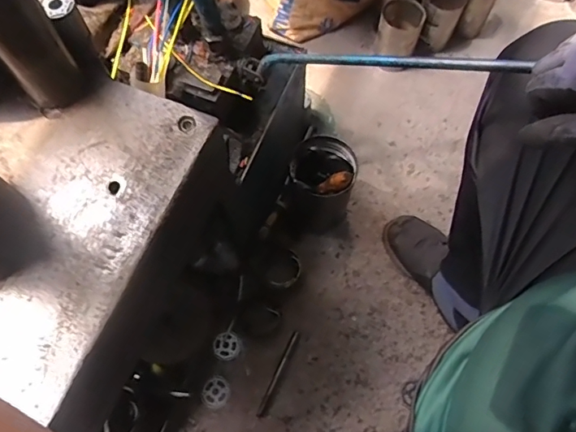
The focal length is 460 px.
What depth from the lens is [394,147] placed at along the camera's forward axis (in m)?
1.004

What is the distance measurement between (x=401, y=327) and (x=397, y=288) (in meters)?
0.073

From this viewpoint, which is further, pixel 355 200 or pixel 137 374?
pixel 355 200

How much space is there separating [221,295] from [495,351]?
0.506m

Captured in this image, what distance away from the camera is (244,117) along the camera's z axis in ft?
2.362

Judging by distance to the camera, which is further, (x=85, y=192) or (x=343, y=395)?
(x=343, y=395)

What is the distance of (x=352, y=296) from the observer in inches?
34.52

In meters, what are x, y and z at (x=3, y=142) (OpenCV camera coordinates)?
(-0.307, -0.079, 0.501)

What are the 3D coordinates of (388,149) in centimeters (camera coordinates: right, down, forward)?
(21.7, -14.4, 100.1)

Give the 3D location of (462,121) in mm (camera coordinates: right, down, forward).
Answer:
(384, -208, 1020)

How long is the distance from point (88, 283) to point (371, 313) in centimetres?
56.0

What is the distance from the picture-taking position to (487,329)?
17.23 inches

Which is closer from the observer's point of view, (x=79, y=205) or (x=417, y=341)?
(x=79, y=205)

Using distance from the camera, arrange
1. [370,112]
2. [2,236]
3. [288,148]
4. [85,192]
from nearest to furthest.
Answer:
[2,236], [85,192], [288,148], [370,112]

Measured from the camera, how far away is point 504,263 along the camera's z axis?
21.35 inches

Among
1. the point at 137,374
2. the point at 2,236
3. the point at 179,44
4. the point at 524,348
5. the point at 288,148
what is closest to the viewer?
the point at 524,348

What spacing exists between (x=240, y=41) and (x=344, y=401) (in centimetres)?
61.5

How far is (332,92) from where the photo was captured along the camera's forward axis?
1.046m

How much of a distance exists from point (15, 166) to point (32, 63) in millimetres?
108

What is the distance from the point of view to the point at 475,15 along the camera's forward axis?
3.446 ft

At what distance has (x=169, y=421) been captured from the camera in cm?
78.4

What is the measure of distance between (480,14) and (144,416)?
106.9cm

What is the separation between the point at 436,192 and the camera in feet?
3.156
